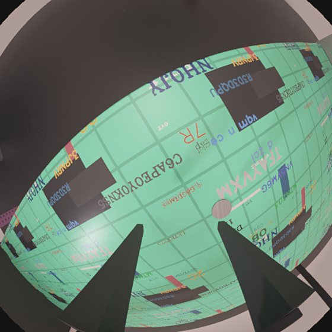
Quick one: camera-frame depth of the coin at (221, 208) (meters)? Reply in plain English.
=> The camera sees the coin at (221, 208) at a depth of 0.133 meters.
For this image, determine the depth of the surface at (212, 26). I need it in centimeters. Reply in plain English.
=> Relative to the camera, the surface at (212, 26) sits at a depth of 74.7 centimeters.
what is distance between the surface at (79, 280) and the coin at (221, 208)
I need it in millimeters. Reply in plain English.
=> The straight-line distance between the surface at (79, 280) and the coin at (221, 208) is 305 millimeters.
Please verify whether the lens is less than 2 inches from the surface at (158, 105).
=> no
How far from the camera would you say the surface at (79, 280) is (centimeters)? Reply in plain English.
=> The range from the camera to the surface at (79, 280) is 16.5 centimeters.
